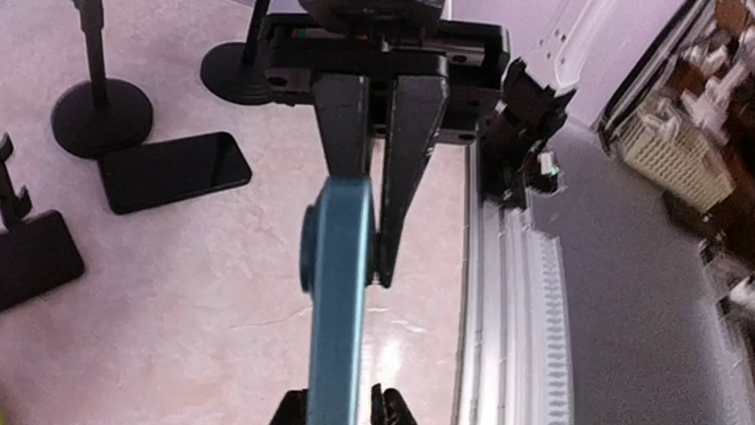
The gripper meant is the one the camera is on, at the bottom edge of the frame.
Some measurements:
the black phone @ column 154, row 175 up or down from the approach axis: down
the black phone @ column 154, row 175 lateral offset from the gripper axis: 171mm to the left
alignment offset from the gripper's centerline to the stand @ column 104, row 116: 238mm to the left; 49mm down
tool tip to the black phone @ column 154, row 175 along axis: 316mm
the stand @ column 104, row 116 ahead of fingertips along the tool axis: 360mm
